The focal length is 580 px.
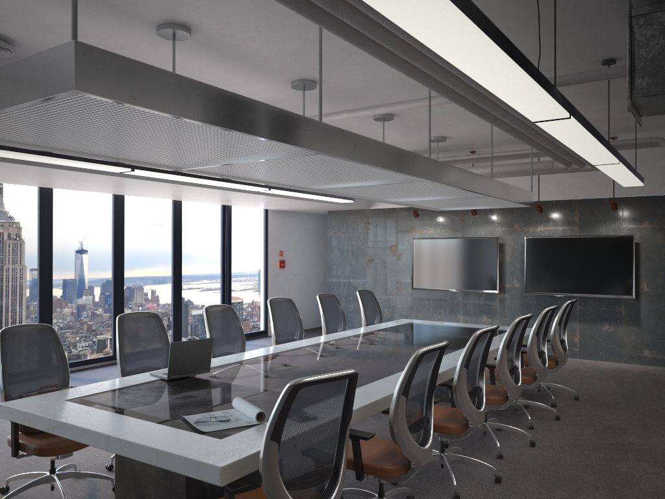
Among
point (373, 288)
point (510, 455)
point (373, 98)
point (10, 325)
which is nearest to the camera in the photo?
point (510, 455)

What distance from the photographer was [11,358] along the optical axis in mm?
3921

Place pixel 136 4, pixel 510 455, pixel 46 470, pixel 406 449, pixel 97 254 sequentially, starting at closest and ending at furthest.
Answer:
pixel 406 449 < pixel 136 4 < pixel 46 470 < pixel 510 455 < pixel 97 254

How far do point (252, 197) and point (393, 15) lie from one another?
7.19 metres

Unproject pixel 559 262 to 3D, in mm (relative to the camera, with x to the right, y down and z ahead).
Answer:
(3620, 212, 9185)

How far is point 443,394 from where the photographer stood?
21.2ft

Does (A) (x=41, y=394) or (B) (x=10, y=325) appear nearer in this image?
(A) (x=41, y=394)

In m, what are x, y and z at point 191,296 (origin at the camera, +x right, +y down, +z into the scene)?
(-2.45, 0.82, 10.03)

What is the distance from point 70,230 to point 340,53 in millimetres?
5209

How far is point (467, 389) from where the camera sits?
4.04m

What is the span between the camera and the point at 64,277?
807 cm

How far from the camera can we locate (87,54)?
2224 millimetres

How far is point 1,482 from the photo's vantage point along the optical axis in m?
4.21

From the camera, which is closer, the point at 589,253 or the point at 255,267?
the point at 589,253

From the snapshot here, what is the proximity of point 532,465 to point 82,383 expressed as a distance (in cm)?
559

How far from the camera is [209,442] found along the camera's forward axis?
2.82 m

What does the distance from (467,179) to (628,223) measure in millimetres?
4491

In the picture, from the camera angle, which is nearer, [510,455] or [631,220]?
[510,455]

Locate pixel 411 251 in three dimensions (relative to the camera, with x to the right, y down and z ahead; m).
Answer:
(1.48, 0.04, 10.77)

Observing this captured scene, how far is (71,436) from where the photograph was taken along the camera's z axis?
3121mm

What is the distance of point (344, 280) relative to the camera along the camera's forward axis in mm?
11590

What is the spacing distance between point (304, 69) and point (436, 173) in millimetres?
1532

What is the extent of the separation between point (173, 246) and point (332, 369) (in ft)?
19.1
